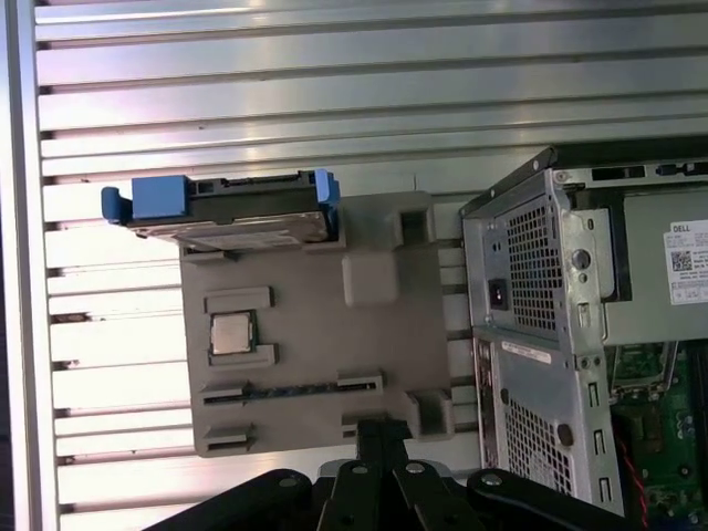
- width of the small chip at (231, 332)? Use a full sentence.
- The small chip at (231, 332) measures 1.3 inches across.
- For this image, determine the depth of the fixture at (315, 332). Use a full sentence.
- As far as I can tell, the fixture at (315, 332) is 14.5 inches from the camera.
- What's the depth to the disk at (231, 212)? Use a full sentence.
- The camera sees the disk at (231, 212) at a depth of 8.8 inches.
